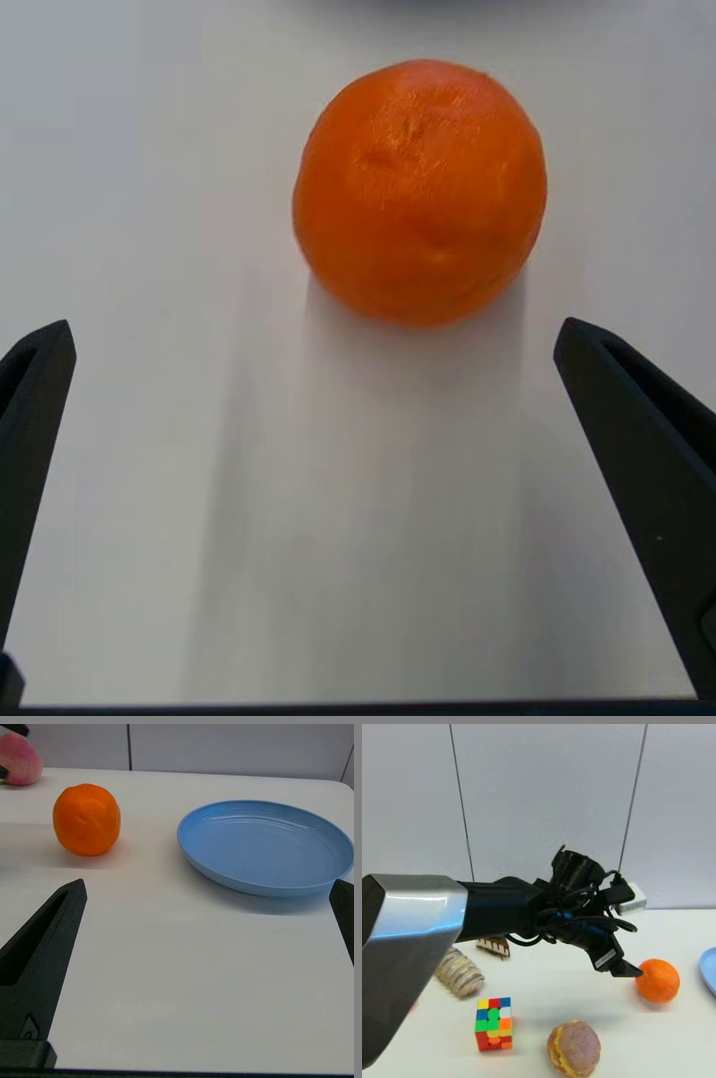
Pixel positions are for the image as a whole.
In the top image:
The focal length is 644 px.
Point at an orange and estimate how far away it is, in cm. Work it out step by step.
Location: (420, 189)
Edge pixels: (392, 323), (451, 63)
Size in pixels = √((451 − 392)² + (323 − 63)²) = 267 px
Physical size ≈ 7.3 cm
Depth = focal length × physical size ÷ size in pixels = 644 × 7.3 ÷ 267 = 17.6 cm
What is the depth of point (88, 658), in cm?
21.7
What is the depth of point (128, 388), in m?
0.237
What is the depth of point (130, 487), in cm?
22.8
